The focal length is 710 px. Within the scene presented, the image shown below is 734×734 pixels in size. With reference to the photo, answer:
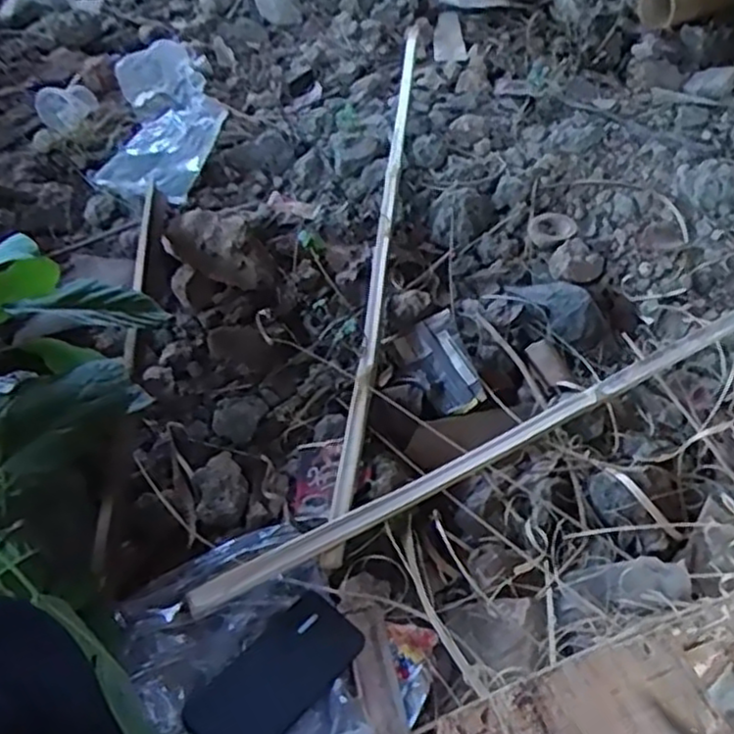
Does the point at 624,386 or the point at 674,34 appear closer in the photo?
the point at 624,386

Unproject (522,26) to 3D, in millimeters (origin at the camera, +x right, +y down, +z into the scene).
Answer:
(295, -637, 1357)

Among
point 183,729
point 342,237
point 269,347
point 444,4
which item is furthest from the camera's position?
point 444,4

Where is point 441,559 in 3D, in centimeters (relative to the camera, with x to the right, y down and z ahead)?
(7.9, 20.4, 74.2)

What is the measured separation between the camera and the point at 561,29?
4.284 feet

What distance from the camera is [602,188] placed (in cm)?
106.8

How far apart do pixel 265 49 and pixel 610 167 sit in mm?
679

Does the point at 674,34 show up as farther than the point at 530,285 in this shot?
Yes

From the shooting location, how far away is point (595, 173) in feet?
3.561

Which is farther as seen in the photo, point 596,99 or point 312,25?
point 312,25

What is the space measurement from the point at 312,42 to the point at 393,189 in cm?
50.2

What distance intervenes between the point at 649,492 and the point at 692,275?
1.277 ft

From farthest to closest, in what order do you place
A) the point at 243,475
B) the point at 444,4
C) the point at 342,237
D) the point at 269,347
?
the point at 444,4
the point at 342,237
the point at 269,347
the point at 243,475

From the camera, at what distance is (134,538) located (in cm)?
77.8

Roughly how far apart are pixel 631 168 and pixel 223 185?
626mm

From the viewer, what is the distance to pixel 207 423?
33.82 inches

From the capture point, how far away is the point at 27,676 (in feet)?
1.425

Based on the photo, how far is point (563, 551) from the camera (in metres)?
0.713

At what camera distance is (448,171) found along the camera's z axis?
42.87 inches

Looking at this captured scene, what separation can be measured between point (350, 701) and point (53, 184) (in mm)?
895

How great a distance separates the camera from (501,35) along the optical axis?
136.6 cm

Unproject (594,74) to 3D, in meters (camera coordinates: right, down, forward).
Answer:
(0.400, -0.510, 1.251)

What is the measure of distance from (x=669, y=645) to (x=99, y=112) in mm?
1210
